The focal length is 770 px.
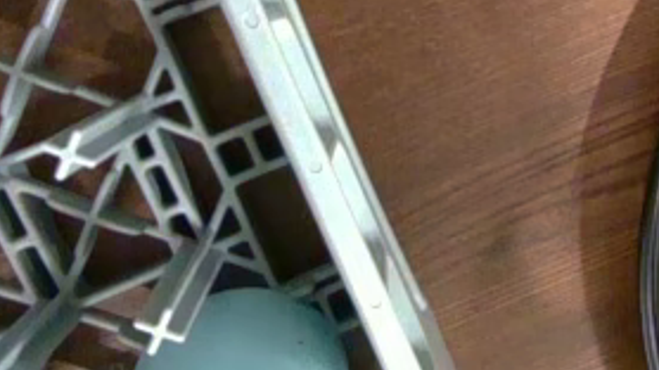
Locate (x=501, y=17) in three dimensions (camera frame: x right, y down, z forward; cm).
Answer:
(6.7, -6.5, 29.2)

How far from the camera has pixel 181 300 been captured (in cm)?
23.9

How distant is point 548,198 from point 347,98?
9.1cm

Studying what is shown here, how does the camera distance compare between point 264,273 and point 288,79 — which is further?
point 264,273

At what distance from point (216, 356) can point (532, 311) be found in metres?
0.138

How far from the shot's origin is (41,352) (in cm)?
26.6

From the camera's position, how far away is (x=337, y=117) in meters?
0.262

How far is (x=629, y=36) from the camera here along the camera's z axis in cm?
29.3

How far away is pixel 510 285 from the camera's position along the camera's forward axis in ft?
1.034

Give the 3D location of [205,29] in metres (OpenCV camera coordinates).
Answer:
(-0.044, -0.057, 0.293)

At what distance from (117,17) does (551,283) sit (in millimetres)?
196

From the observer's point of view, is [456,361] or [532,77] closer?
[532,77]

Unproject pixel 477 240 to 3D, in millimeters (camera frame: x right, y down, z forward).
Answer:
(60, 23, 311)

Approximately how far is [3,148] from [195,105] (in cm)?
6.4

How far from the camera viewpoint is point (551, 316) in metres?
0.319

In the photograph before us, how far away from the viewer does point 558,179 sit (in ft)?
1.003

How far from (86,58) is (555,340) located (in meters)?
0.213

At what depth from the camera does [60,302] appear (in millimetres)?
292

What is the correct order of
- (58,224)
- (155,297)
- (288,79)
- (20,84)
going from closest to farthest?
(288,79)
(155,297)
(20,84)
(58,224)

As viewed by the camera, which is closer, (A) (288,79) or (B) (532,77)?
(A) (288,79)

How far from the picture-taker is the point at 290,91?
0.196m

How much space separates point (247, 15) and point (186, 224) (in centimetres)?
12.5

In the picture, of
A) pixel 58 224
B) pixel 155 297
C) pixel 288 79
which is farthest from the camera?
pixel 58 224
